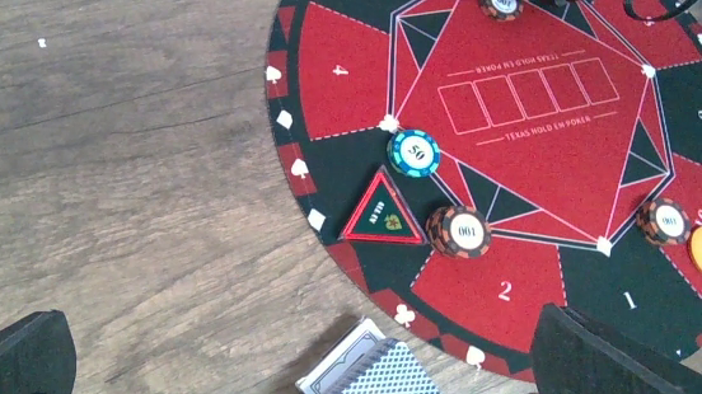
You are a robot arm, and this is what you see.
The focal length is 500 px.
the triangular marker at (x=380, y=219) axial distance ahead of gripper ... 10.0 in
the triangular marker at (x=380, y=219) lateral offset from the fingertips ... 2.4 in to the right
